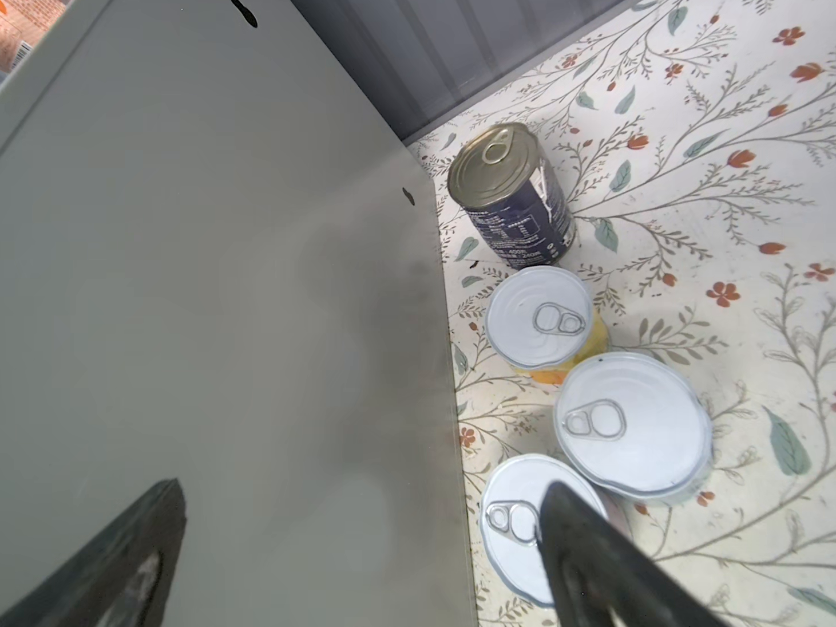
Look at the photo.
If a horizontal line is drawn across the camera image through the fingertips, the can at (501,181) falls above it.
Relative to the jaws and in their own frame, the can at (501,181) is 11.0 centimetres to the right, 2.1 centimetres up and 23.1 centimetres forward.
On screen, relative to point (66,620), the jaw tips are higher.
